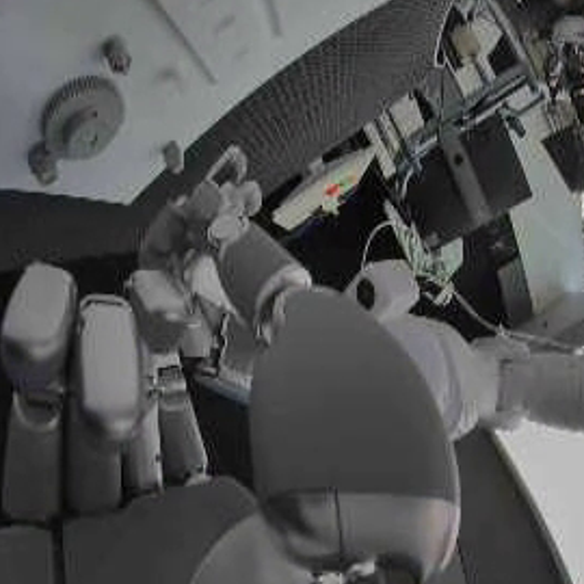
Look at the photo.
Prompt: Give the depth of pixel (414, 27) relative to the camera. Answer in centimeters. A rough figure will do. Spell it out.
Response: thirty-three centimetres

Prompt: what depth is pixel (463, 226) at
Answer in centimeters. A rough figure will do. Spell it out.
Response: one hundred six centimetres

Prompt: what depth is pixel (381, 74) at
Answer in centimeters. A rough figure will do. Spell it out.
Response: forty-two centimetres

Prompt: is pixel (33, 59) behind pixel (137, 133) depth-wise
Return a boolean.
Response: false

